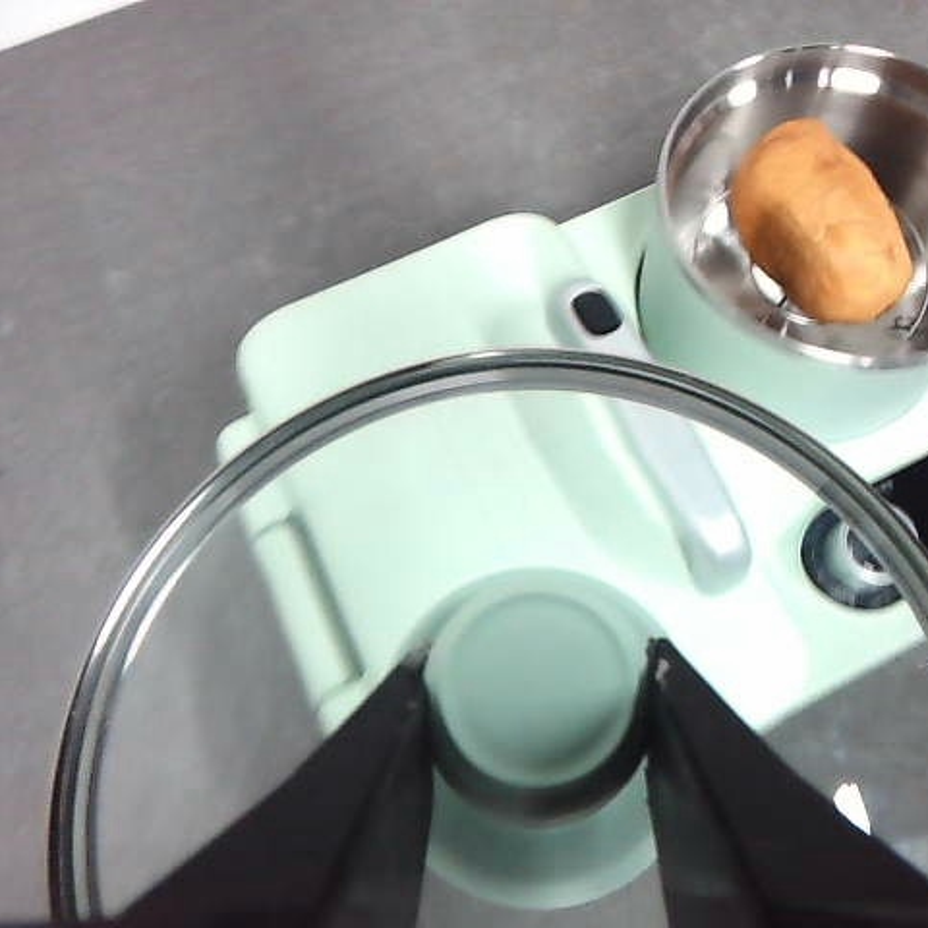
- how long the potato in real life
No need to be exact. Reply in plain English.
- Approximately 0.09 meters.
